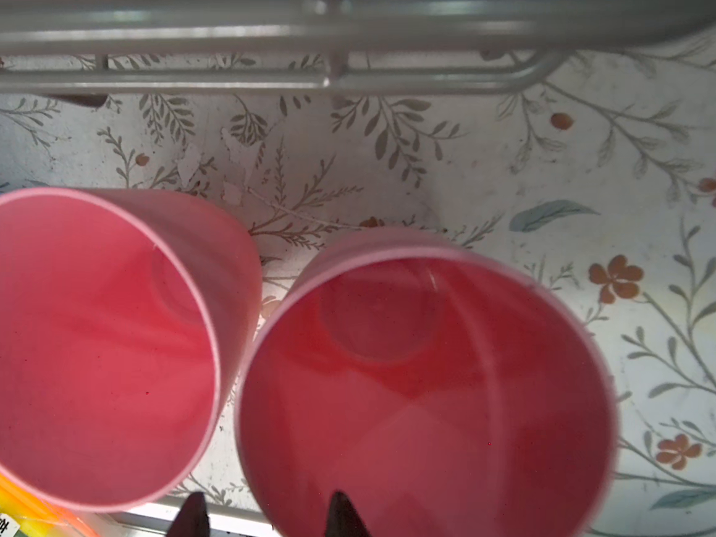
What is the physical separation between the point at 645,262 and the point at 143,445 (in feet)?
0.660

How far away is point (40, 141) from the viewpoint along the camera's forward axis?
173 millimetres

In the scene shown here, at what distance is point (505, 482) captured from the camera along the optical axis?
0.391ft

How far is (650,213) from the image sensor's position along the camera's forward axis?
0.629 feet

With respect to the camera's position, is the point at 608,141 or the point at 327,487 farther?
the point at 608,141

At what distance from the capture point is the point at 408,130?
18.1 centimetres

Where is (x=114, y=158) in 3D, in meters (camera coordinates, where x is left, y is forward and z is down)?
(0.115, 0.177, -0.049)

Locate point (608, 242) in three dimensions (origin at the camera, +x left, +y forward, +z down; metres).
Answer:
(-0.097, 0.193, -0.009)

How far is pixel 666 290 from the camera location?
0.198 m

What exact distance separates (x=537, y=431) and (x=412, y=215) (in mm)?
95

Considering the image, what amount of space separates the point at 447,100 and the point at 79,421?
0.175 metres

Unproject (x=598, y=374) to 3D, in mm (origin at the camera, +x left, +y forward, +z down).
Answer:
(-45, 93, 20)

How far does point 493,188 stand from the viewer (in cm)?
18.8

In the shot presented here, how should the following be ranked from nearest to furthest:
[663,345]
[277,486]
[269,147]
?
[277,486], [269,147], [663,345]

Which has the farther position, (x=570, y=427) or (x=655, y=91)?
(x=655, y=91)

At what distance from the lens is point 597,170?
0.188 m

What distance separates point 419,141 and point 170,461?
0.479 ft

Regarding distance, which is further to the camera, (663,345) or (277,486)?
(663,345)

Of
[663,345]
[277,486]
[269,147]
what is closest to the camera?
[277,486]

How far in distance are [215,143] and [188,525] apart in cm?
14.7

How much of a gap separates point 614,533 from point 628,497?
0.060 feet

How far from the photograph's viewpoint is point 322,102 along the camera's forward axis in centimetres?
17.7

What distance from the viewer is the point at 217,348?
0.289ft
